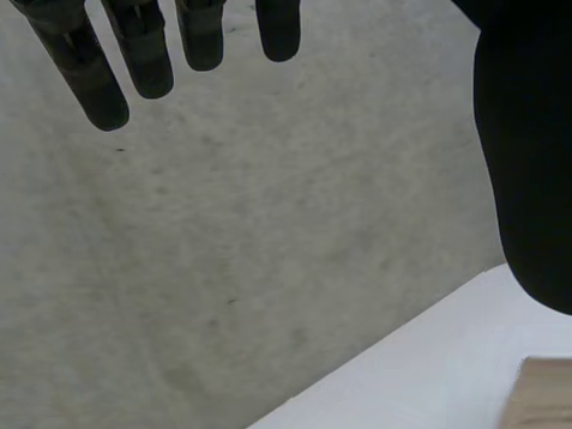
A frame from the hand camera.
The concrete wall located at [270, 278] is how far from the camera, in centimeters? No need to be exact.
About 71 cm.
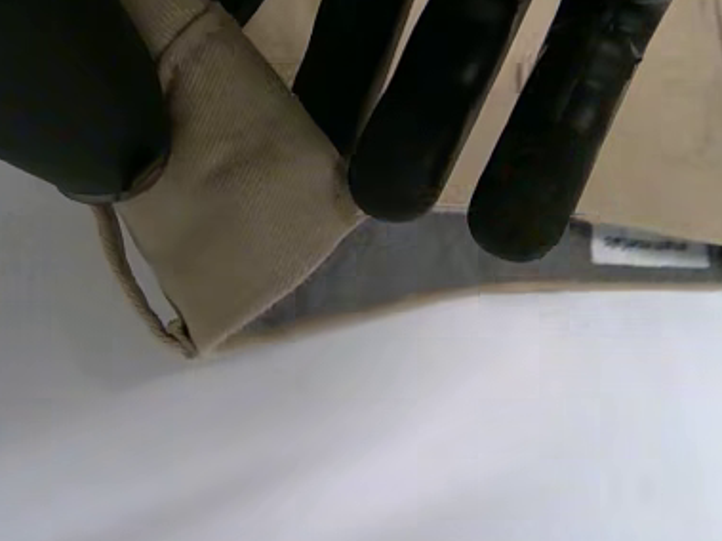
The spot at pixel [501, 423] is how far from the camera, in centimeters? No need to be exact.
About 28 cm.
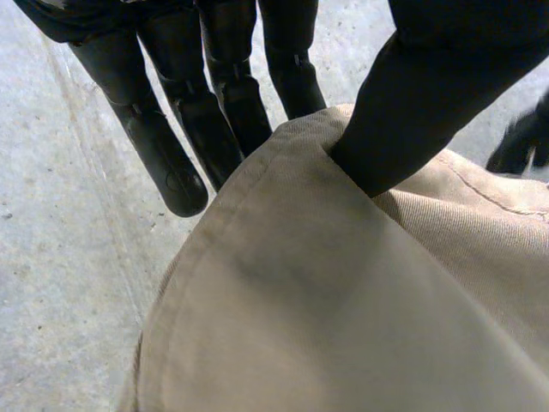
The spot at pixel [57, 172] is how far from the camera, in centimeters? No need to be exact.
About 54 cm.
